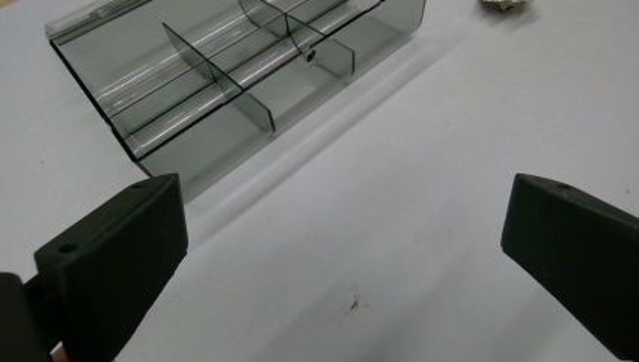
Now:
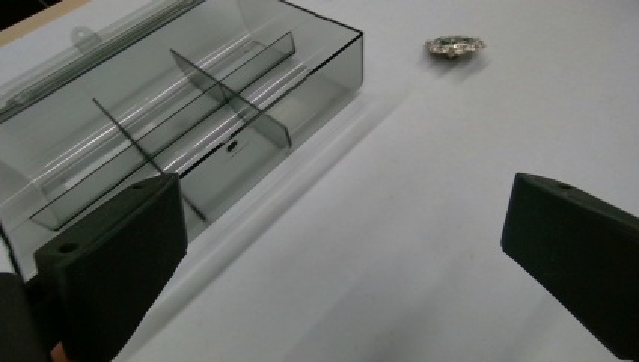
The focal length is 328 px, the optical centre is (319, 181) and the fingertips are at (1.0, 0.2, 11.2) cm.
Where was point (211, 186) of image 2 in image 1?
[286, 95]
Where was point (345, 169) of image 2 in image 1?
[402, 99]
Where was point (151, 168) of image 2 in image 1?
[215, 90]
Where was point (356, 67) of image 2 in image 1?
[418, 5]
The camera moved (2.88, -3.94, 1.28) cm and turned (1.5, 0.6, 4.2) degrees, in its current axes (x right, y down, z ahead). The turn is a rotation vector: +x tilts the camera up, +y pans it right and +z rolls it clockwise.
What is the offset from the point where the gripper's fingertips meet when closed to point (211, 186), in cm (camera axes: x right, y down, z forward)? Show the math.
In image 1: (286, 95)
Lens distortion: small
Without the rotation = (286, 95) rotated by (-1.5, -0.6, -4.2) degrees = (277, 107)
Shift in y = 107 - 186 = -79 px
Pixels from centre = 107 - 181 = -74 px
Depth = (focal length * move down - pixels from centre * move ahead) / shift = (328 * (-3.94) - (-74) * 1.28) / (-79) = (-1292.32 - (-94.72)) / (-79) = -1197.6 / (-79) = 15.2 cm
Right of the camera = (x - centre x) * depth / focal length = (211 - 319) * 15.2 / 328 = -5.0 cm
Down from the camera = (y - centre y) * depth / focal length = (186 - 181) * 15.2 / 328 = 0.2 cm
Offset = (right, down, depth) - fingertips = (-5.0, 0.2, 15.2) - (1.0, 0.2, 11.2) = (-6.0, 0.0, 4.0) cm
Between the fingers? no
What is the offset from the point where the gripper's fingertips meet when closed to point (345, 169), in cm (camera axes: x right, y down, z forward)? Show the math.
In image 1: (402, 99)
Lens distortion: small
Without the rotation = (402, 99) rotated by (-1.5, -0.6, -4.2) degrees = (392, 103)
Shift in y = 103 - 169 = -66 px
Pixels from centre = 103 - 181 = -78 px
Depth = (focal length * move down - pixels from centre * move ahead) / shift = (328 * (-3.94) - (-78) * 1.28) / (-66) = (-1292.32 - (-99.84)) / (-66) = -1192.48 / (-66) = 18.1 cm
Right of the camera = (x - centre x) * depth / focal length = (345 - 319) * 18.1 / 328 = 1.4 cm
Down from the camera = (y - centre y) * depth / focal length = (169 - 181) * 18.1 / 328 = -0.7 cm
Offset = (right, down, depth) - fingertips = (1.4, -0.7, 18.1) - (1.0, 0.2, 11.2) = (0.4, -0.9, 6.9) cm
Between the fingers? no
